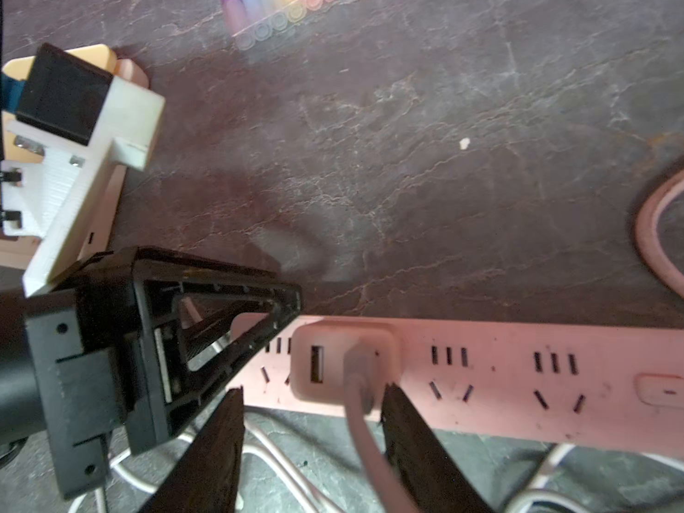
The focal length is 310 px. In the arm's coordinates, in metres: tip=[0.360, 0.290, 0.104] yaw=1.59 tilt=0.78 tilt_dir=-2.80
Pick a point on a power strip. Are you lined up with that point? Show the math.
Power strip: at (541, 382)
Going straight down, the gripper lands at: (325, 395)
Gap right in the image ≈ 0.082 m
Gap up in the image ≈ 0.001 m
Image right, in the arm's axes = (cos(yaw), sin(yaw)) = (cos(1.59), sin(1.59)) = (-0.019, 1.000)
Image up, in the arm's axes = (-sin(yaw), cos(yaw)) = (-1.000, -0.019)
Move = gap right × image right + gap up × image up = 0.082 × (-0.019, 1.000) + 0.001 × (-1.000, -0.019) = (-0.003, 0.082) m
Target = tip + move = (0.360, 0.290) + (-0.003, 0.082) = (0.357, 0.372) m
Length of the move = √((-0.003)² + 0.082²) = 0.082 m
Lined up (within 0.02 m)? 0.082 ≥ 0.02, so no
